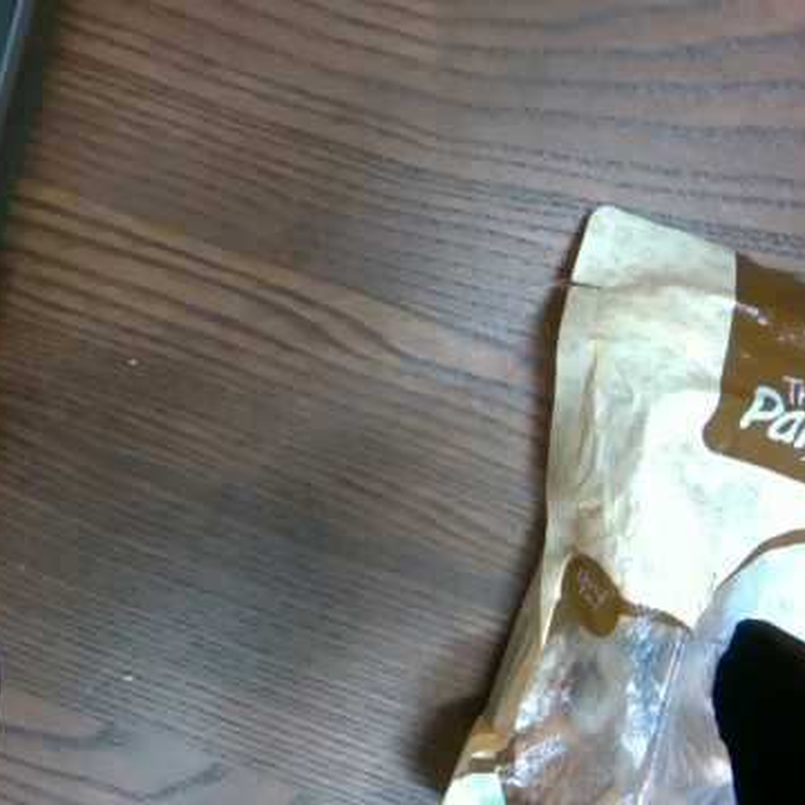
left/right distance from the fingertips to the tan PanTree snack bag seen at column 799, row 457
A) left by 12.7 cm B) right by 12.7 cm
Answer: B
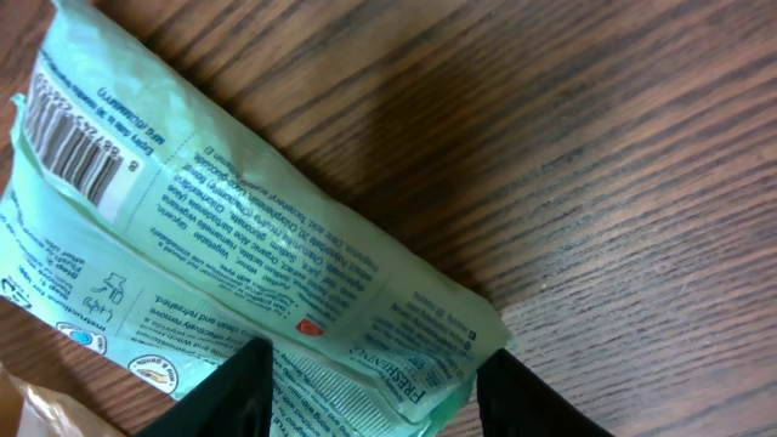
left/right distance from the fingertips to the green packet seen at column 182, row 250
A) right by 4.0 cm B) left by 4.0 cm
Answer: B
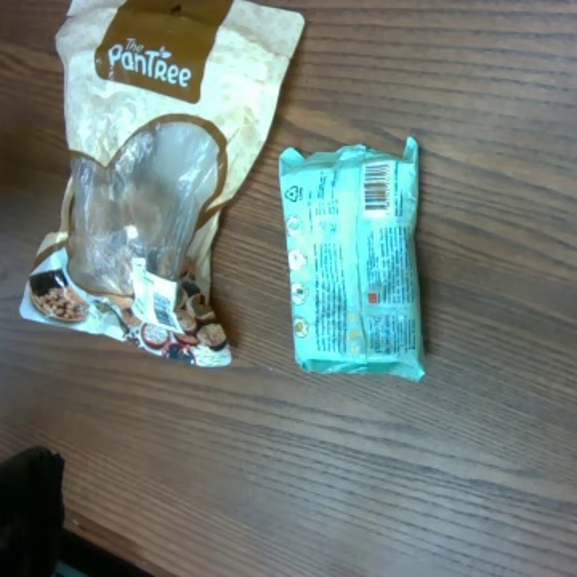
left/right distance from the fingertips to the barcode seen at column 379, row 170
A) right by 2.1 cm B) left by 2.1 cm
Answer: A
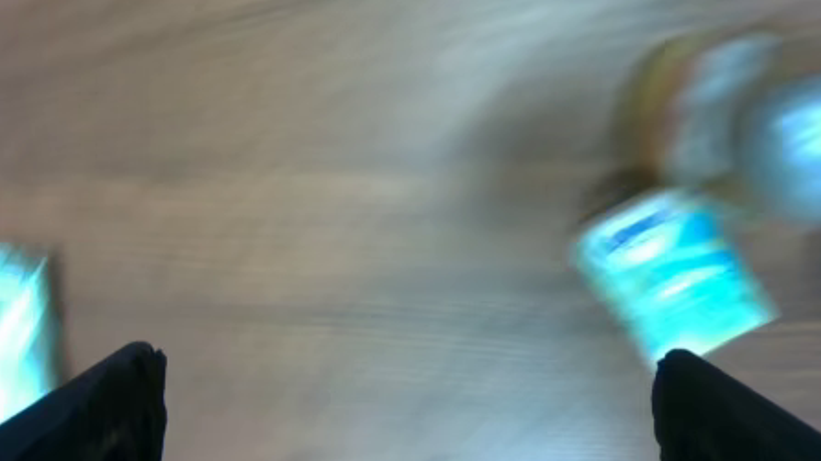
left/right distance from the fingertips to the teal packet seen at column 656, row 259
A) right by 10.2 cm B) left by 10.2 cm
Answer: A
